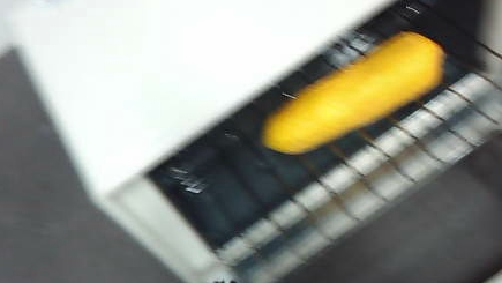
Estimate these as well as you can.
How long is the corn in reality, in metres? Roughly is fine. Around 0.13 m
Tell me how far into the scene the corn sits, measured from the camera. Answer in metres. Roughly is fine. Around 0.32 m
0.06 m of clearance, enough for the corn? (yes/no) Yes
